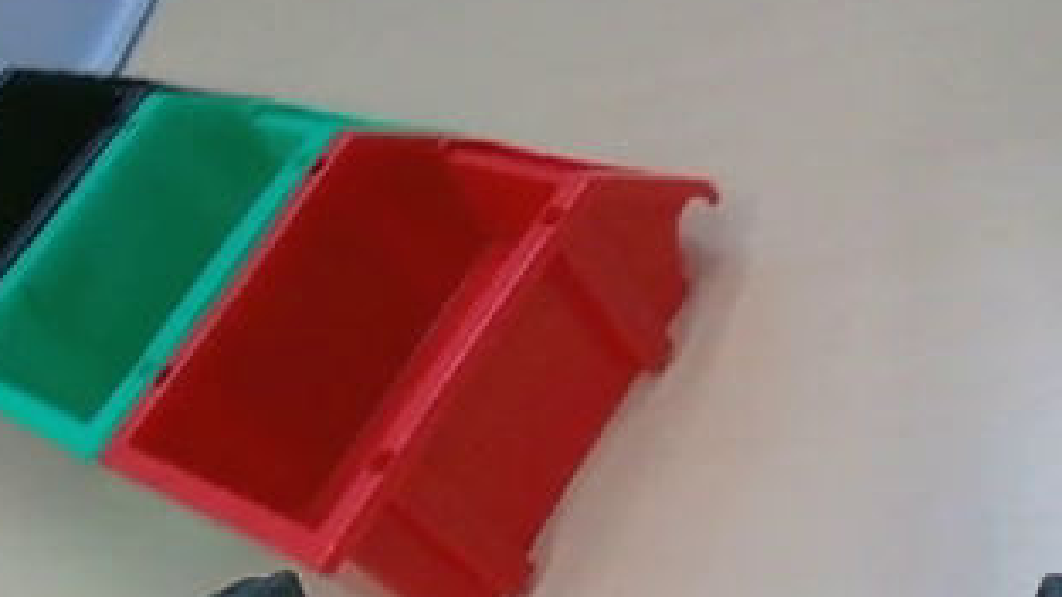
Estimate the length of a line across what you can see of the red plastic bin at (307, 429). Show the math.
Actual size: about 13.2 cm
Edge pixels: (269, 237), (595, 440)
Apparent size = sqrt((595 - 269)^2 + (440 - 237)^2) = 384 px
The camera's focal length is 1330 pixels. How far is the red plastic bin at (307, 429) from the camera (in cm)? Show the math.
Distance from the camera = focal length * actual size / apparent size = 1330 * 13.2 / 384 = 45.7 cm
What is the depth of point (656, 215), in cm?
43.6
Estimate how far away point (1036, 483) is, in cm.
37.6
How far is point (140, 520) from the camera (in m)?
0.524
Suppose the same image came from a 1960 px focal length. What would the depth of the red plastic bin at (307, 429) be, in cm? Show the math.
Distance from the camera = focal length * actual size / apparent size = 1960 * 13.2 / 384 = 67.4 cm
